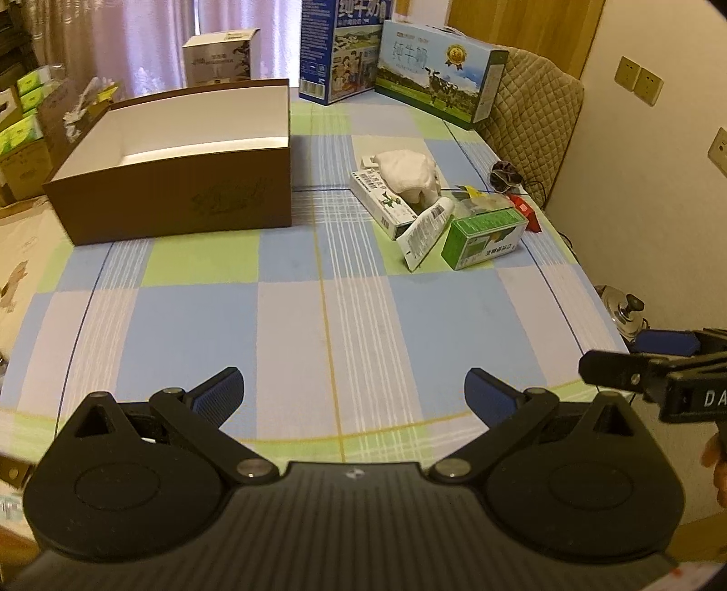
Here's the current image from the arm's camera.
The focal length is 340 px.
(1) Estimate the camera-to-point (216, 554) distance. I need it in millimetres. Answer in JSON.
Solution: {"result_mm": 36}
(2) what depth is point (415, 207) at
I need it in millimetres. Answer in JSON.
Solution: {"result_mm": 479}
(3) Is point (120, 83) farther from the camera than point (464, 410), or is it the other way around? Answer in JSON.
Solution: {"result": "point (120, 83)"}
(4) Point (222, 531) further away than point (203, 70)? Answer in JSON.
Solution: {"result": false}
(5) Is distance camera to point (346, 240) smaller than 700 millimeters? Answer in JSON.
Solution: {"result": true}
